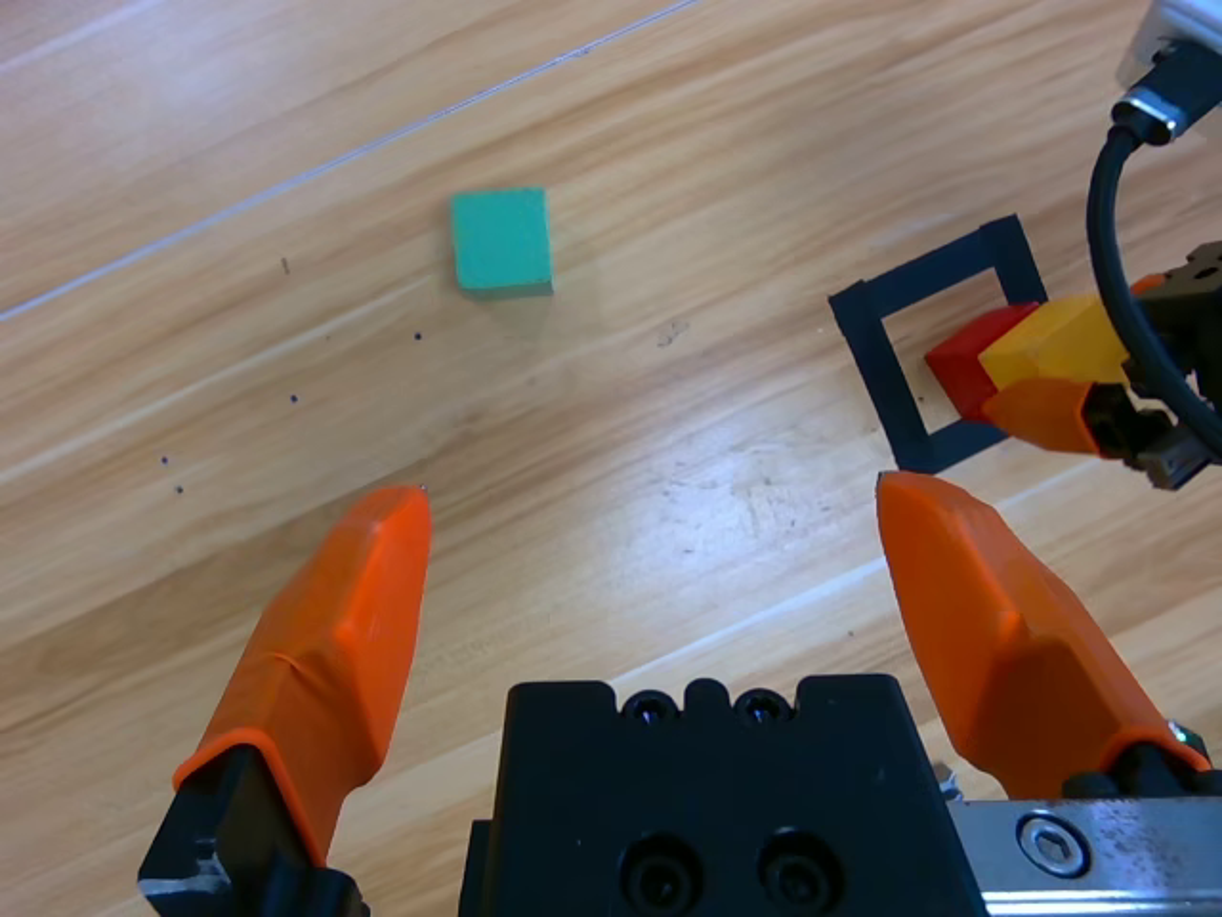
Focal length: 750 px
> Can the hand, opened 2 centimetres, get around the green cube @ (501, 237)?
no
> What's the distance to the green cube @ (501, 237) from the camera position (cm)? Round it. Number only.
32
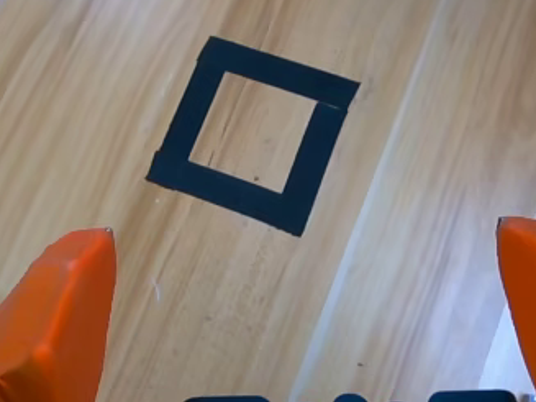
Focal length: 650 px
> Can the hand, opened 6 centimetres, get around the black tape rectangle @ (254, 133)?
no
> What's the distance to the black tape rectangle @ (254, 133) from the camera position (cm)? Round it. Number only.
40
